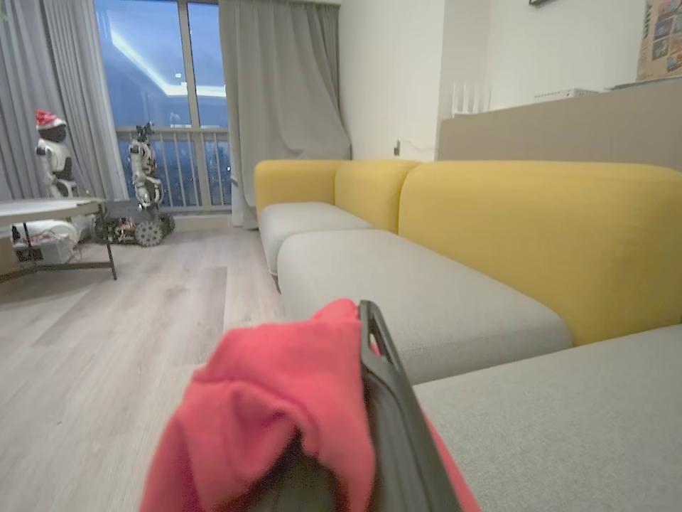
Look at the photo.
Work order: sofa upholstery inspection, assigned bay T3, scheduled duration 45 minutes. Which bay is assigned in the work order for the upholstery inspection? The assigned bay is T3.
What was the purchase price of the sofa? The purchase price of the sofa cannot be determined from the photo.
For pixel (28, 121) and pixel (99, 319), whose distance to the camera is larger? Pixel (28, 121).
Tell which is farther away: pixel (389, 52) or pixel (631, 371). Pixel (389, 52).
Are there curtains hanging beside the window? Yes, grey curtains hang beside the window.
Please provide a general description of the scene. The photo shows an indoor room with a yellow and grey sofa along the right side and a light wood-look floor. Two robots stand near a window at the far end, close to a table. A red fabric item is held by a dark gripper in the foreground.
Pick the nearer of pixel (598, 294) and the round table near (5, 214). Pixel (598, 294).
